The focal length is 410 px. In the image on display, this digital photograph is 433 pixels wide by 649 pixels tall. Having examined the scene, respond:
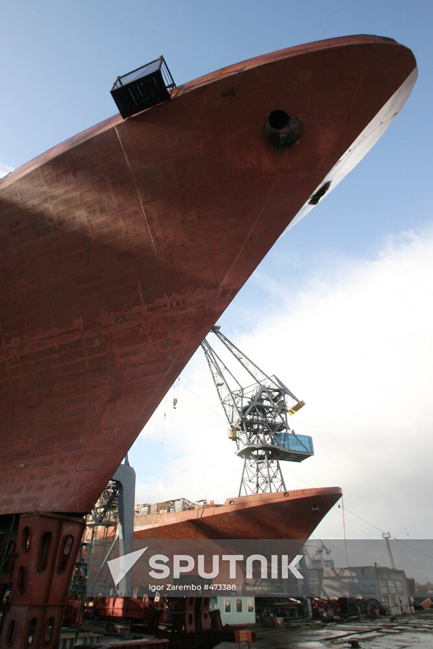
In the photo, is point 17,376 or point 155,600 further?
point 155,600

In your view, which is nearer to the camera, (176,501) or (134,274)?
(134,274)

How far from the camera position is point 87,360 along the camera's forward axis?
23.3 feet

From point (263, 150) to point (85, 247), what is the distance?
11.8 feet

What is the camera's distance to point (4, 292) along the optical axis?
791 cm

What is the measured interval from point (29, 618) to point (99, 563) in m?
25.4

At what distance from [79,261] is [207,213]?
2.47 metres

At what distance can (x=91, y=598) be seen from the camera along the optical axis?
62.8ft

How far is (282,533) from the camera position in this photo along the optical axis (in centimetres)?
2191

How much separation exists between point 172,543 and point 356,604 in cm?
1476

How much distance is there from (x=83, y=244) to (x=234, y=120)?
3415mm

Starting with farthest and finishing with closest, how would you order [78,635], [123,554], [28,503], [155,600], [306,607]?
[306,607], [155,600], [123,554], [78,635], [28,503]

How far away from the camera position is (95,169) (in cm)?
727

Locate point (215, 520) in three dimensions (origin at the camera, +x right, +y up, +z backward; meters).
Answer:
(-0.04, -10.76, -22.39)

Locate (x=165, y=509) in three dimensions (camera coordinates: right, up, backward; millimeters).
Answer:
(-3752, -13558, -29891)

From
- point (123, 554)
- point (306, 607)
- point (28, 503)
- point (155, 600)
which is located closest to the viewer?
point (28, 503)

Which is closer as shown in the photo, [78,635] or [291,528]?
[78,635]

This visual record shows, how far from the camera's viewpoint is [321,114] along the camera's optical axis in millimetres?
6910

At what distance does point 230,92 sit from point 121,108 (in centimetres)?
189

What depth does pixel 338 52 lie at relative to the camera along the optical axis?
256 inches

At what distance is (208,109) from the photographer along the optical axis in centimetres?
689

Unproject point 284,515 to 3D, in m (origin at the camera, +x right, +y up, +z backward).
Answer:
(3.49, -9.88, -21.11)

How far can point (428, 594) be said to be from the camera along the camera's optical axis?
6931 cm
